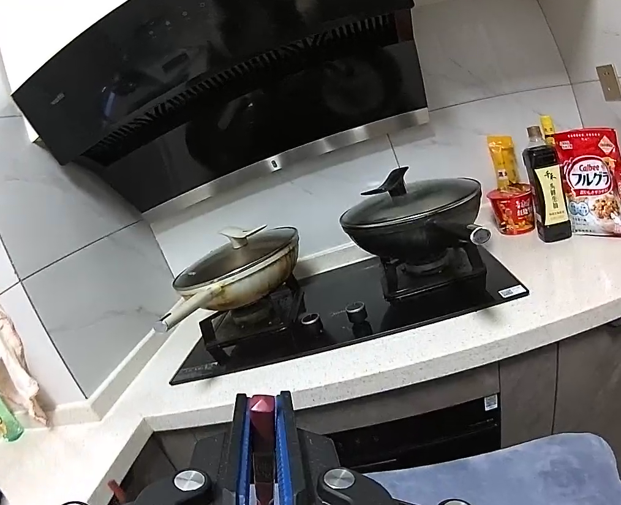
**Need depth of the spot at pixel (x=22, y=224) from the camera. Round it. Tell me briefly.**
Roughly 0.66 m from the viewpoint.

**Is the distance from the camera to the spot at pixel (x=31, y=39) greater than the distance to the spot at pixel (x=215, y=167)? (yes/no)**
No.

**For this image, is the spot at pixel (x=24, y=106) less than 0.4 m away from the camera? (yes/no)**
No.

